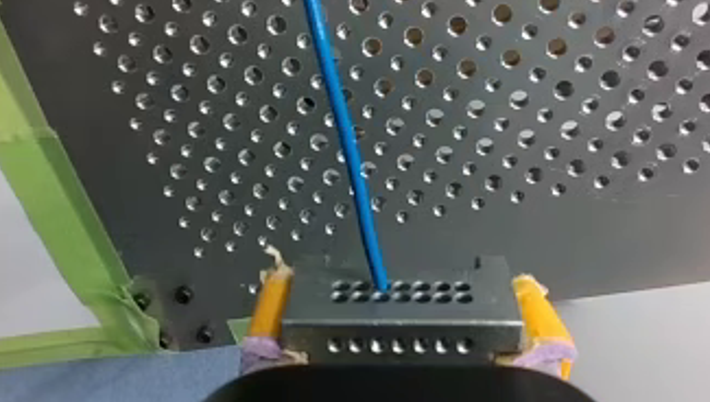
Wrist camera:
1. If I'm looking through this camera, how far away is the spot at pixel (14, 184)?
14.5 inches
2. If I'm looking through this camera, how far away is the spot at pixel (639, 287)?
12.7 inches
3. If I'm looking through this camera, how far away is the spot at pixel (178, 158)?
13.4 inches
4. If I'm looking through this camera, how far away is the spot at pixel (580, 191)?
12.0 inches
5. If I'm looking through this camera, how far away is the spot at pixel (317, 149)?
12.8 inches
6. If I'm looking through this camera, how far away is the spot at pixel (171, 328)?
15.7 inches
